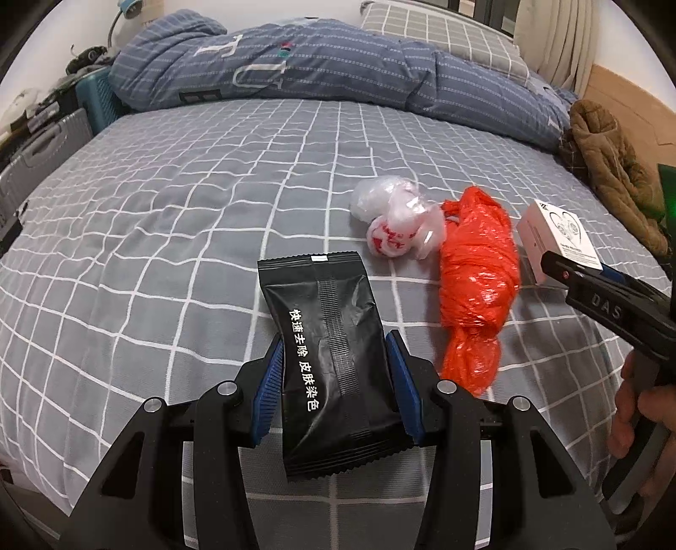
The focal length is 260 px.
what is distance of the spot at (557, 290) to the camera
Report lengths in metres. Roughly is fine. 0.20 metres
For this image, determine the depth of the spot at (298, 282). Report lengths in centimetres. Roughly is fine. 13 centimetres
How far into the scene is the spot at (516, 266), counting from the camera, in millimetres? 142 millimetres
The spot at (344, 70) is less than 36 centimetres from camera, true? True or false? false
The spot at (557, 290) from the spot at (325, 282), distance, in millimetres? 243 millimetres
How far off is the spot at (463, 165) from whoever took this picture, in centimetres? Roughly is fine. 37 centimetres
